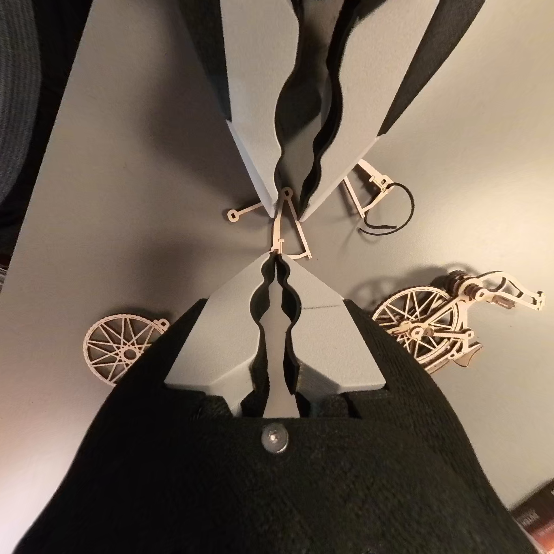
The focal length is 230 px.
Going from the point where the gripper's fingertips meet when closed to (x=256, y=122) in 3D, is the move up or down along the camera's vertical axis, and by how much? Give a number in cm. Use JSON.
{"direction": "up", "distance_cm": 5.1}

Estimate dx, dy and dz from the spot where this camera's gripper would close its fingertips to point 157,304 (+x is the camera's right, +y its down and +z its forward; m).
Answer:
(-0.087, 0.033, 0.016)

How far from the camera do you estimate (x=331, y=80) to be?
94 millimetres

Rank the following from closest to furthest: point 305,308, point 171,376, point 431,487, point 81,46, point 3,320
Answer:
point 431,487, point 171,376, point 305,308, point 81,46, point 3,320

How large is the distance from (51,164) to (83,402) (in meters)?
0.179

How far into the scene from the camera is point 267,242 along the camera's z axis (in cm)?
16.1

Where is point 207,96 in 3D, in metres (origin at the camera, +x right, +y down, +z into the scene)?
(-0.041, -0.106, 0.136)

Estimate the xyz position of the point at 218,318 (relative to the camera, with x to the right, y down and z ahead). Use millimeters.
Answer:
(-22, 16, 86)

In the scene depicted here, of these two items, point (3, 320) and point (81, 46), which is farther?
point (3, 320)

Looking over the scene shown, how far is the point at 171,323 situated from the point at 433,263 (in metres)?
0.199

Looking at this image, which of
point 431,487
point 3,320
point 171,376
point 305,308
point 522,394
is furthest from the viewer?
point 522,394

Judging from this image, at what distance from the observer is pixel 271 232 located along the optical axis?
0.159 metres

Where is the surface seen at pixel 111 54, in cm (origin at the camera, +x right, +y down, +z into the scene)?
(-9.2, -12.3, 12.8)

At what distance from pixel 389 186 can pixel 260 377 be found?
0.138 meters

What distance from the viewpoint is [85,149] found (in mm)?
140

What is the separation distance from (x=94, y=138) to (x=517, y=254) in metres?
0.296

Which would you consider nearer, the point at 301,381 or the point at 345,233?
the point at 301,381

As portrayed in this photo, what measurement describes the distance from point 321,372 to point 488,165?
0.184m

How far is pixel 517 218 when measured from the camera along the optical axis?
16.5 cm

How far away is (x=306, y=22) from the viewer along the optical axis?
0.128m

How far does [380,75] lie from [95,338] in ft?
0.751

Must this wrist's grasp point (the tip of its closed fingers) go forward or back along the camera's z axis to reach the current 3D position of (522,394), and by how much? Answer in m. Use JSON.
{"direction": "forward", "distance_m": 0.056}

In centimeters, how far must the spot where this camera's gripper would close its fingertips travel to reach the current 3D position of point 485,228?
15.1

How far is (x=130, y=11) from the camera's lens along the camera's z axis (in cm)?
12.4

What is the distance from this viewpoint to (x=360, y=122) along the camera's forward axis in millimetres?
97

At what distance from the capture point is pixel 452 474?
47 millimetres

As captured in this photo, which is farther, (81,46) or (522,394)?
(522,394)
